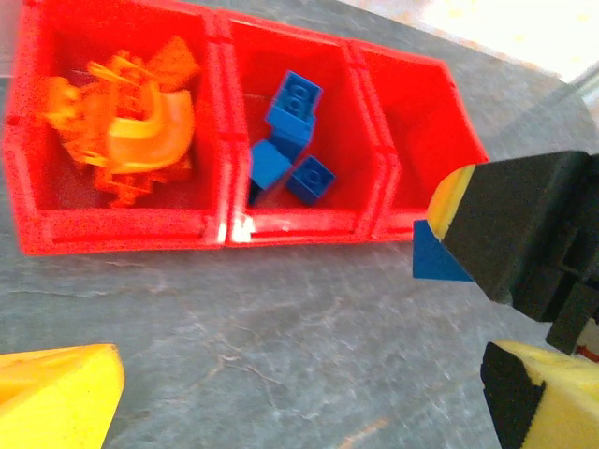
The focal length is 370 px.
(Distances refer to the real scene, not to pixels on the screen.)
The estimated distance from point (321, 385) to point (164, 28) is 30 cm.
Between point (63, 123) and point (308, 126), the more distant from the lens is point (308, 126).
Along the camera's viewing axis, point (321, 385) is 27 cm out.
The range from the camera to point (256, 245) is 27 cm.
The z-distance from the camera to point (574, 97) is 66 cm.
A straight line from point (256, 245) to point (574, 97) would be 71 cm long.
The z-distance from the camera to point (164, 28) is 28 cm.
